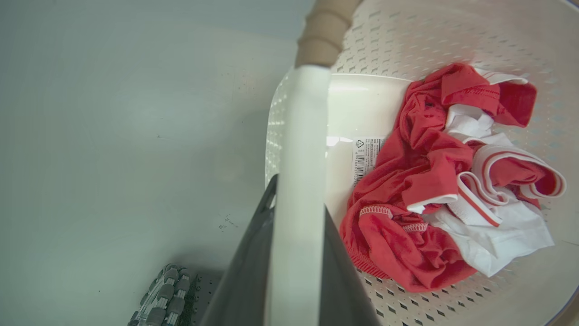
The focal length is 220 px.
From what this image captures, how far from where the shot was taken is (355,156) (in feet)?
0.77

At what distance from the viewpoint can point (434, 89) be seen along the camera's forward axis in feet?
0.69

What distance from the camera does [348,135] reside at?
0.23m
